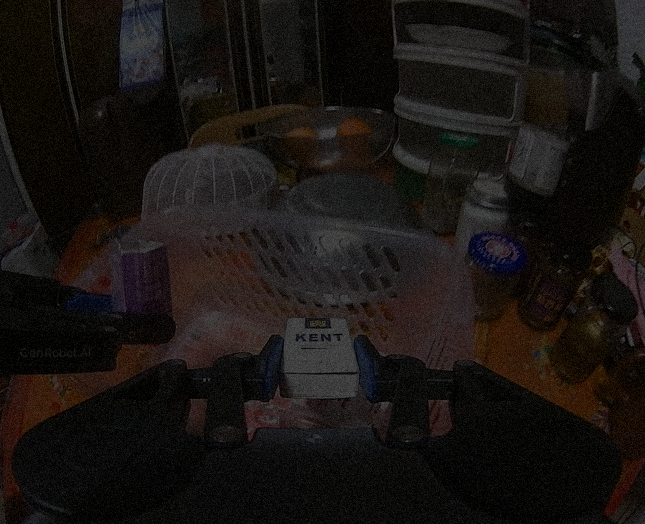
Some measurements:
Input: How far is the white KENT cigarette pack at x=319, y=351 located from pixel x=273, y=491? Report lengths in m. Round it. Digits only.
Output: 0.08
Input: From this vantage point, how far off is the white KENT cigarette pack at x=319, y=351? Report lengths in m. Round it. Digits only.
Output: 0.12
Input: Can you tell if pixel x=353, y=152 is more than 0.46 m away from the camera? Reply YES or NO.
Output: YES.
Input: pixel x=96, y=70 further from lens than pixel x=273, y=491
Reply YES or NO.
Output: YES.
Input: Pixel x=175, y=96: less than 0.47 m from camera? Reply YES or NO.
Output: NO.
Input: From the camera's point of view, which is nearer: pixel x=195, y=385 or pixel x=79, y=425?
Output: pixel x=79, y=425
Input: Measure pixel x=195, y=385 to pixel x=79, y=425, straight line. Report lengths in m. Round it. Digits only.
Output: 0.04
